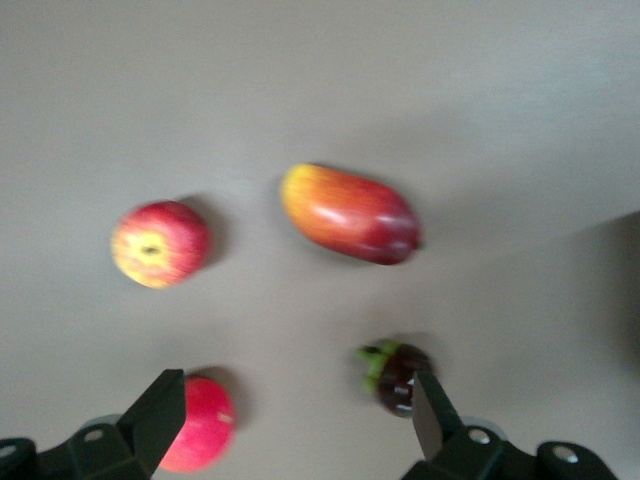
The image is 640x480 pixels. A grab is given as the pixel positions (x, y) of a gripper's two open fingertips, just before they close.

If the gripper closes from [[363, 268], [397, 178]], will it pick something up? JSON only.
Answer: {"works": true}

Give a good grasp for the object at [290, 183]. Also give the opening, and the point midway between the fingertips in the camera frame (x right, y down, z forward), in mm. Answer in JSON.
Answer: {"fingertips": [[337, 263], [367, 165]], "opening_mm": 86, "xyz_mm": [25, -24, 326]}

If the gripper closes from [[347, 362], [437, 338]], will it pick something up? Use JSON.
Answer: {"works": false, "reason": "slips"}

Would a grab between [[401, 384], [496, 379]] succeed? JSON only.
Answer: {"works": false, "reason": "finger_hits_object"}

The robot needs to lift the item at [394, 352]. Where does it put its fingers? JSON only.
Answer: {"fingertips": [[352, 378], [442, 354]]}

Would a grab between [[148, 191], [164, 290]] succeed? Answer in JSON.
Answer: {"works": true}

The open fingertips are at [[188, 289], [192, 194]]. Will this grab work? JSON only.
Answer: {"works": true}

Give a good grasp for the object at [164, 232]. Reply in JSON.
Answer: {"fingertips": [[149, 191], [190, 289]]}

